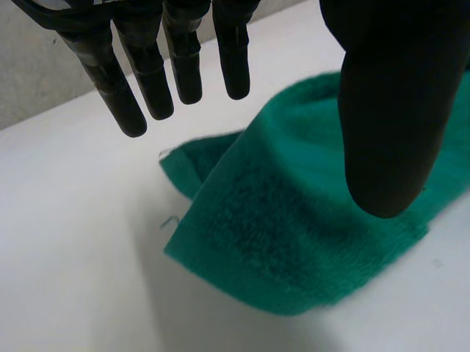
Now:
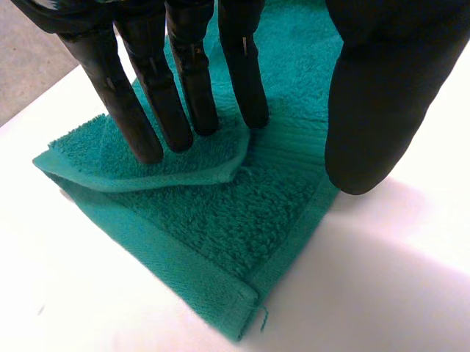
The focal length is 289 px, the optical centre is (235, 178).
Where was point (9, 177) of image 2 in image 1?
[78, 181]
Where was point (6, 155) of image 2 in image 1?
[82, 142]
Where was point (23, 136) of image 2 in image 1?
[105, 125]
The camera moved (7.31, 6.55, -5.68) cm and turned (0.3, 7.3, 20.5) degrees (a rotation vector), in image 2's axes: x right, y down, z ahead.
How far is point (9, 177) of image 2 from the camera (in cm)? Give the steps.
Same point in image 1: (78, 181)
Lens distortion: small
Without the rotation = (78, 181) rotated by (-0.3, -7.3, -20.5) degrees = (40, 249)
Shift in y = 249 - 177 = 72 px
Pixels from centre = 249 - 178 = 71 px
Depth = (focal length × move down - pixels from centre × move ahead) / shift = (289 × 6.55 - 71 × (-5.68)) / 72 = (1892.95 - (-403.28)) / 72 = 2296.23 / 72 = 31.9 cm
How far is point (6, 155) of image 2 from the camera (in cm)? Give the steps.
Same point in image 1: (82, 142)
Lens distortion: small
Without the rotation = (82, 142) rotated by (-0.3, -7.3, -20.5) degrees = (29, 208)
Shift in y = 208 - 155 = 53 px
Pixels from centre = 208 - 178 = 30 px
Depth = (focal length × move down - pixels from centre × move ahead) / shift = (289 × 6.55 - 30 × (-5.68)) / 53 = (1892.95 - (-170.4)) / 53 = 2063.35 / 53 = 38.9 cm
